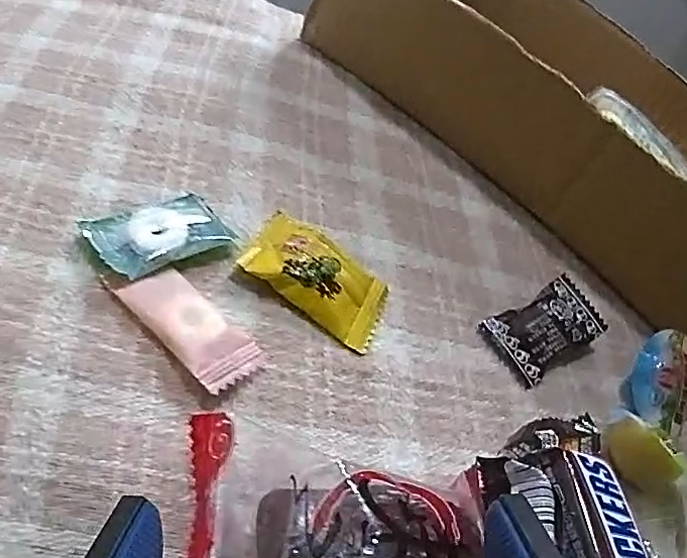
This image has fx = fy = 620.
* **camera depth of the point at (x=34, y=381):** 13.8cm
* **camera range to the point at (x=385, y=544):** 11.5cm
* **the point at (x=611, y=79) z-depth:** 36.6cm
* **the point at (x=390, y=372) z distance from camera:** 18.5cm
* **measured depth of the point at (x=640, y=437):** 18.3cm
* **the point at (x=679, y=553) depth:** 18.1cm
